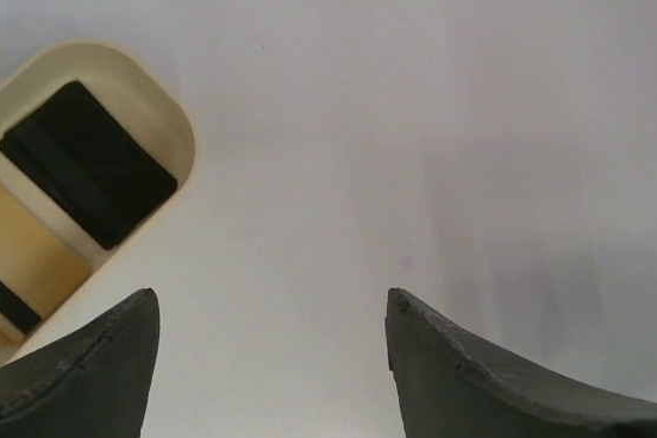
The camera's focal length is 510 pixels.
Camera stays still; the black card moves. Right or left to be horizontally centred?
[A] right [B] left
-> A
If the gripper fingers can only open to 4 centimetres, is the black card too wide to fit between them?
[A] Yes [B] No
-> A
